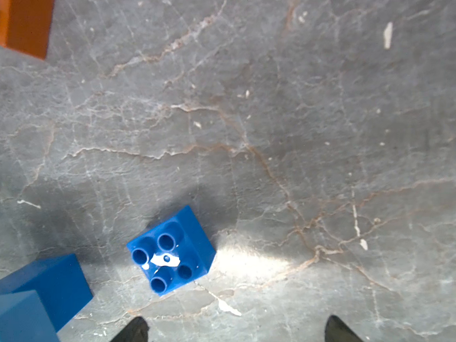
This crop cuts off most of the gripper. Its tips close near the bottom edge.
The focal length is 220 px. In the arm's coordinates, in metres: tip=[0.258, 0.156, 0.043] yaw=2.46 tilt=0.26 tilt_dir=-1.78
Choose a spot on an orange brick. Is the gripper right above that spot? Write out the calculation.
Orange brick: pixel (13, 22)
Going straight down, the gripper lands at: (245, 276)
Error right in the image ≈ -0.099 m
Error up in the image ≈ 0.118 m
Image right, in the arm's axes = (cos(yaw), sin(yaw)) = (cos(2.46), sin(2.46)) = (-0.777, 0.630)
Image up, in the arm's axes = (-sin(yaw), cos(yaw)) = (-0.630, -0.777)
Move = error right × image right + error up × image up = -0.099 × (-0.777, 0.630) + 0.118 × (-0.630, -0.777) = (0.003, -0.154) m
Goal = tip + move = (0.258, 0.156) + (0.003, -0.154) = (0.261, 0.002) m
Length of the move = √(0.003² + (-0.154)²) = 0.154 m
Lined up (within 0.02 m)? 0.154 ≥ 0.02, so no
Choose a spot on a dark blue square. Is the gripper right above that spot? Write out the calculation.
Dark blue square: pixel (173, 252)
Going straight down, the gripper lands at: (245, 276)
Error right in the image ≈ -0.033 m
Error up in the image ≈ 0.023 m
Image right, in the arm's axes = (cos(yaw), sin(yaw)) = (cos(2.46), sin(2.46)) = (-0.777, 0.630)
Image up, in the arm's axes = (-sin(yaw), cos(yaw)) = (-0.630, -0.777)
Move = error right × image right + error up × image up = -0.033 × (-0.777, 0.630) + 0.023 × (-0.630, -0.777) = (0.011, -0.039) m
Goal = tip + move = (0.258, 0.156) + (0.011, -0.039) = (0.269, 0.117) m
Length of the move = √(0.011² + (-0.039)²) = 0.041 m
Lined up (within 0.02 m)? 0.041 ≥ 0.02, so no
